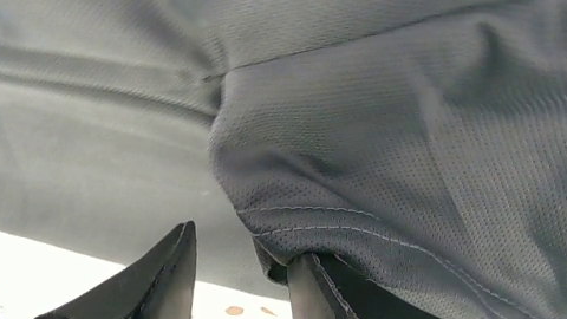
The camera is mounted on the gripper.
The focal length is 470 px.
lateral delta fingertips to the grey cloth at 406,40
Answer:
4.2 cm right, more or less.
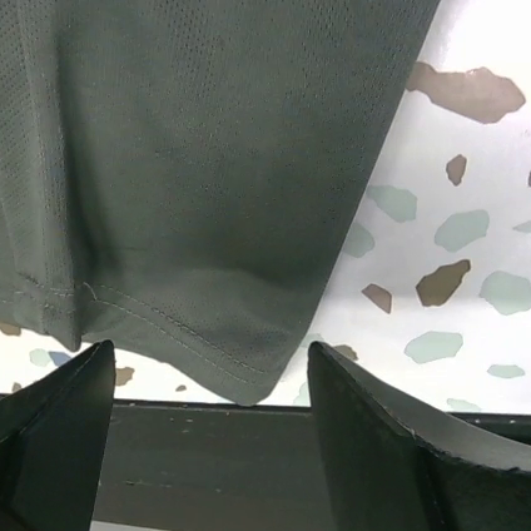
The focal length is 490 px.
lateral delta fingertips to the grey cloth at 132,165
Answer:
2.5 cm left, more or less.
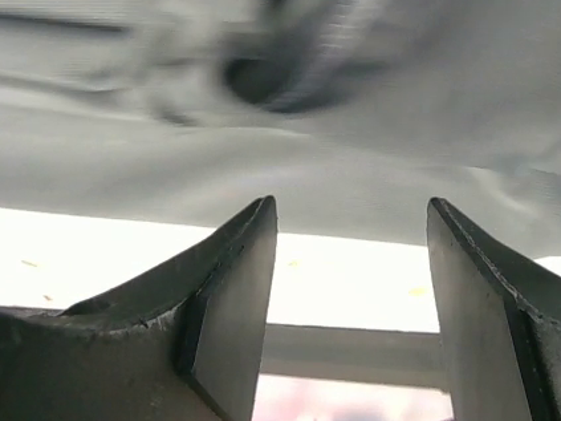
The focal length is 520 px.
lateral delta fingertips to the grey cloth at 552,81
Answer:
5.8 cm right, more or less.
